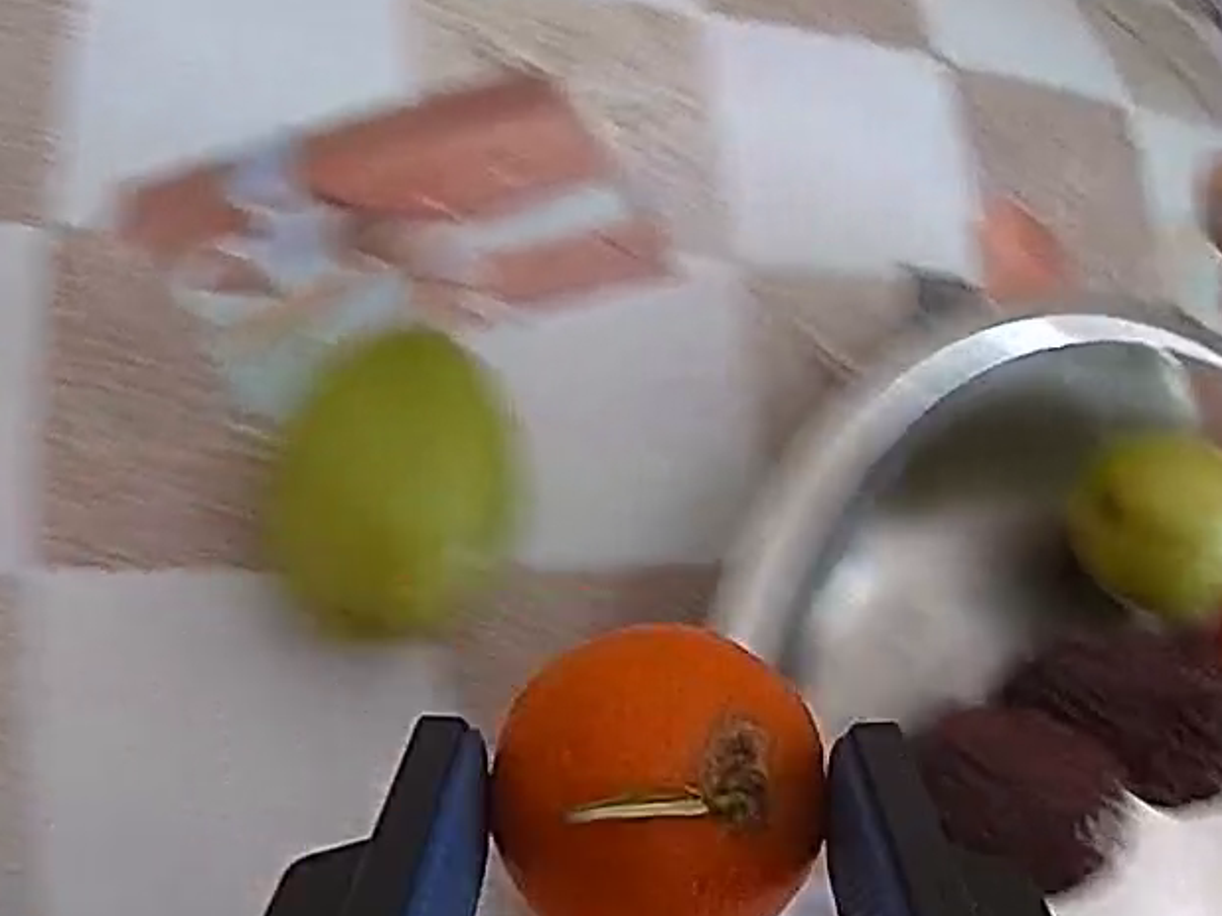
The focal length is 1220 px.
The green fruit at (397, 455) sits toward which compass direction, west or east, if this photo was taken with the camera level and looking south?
east
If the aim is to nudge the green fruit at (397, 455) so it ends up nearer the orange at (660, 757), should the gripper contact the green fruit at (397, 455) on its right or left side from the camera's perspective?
left
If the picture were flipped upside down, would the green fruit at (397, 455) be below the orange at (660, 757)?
yes
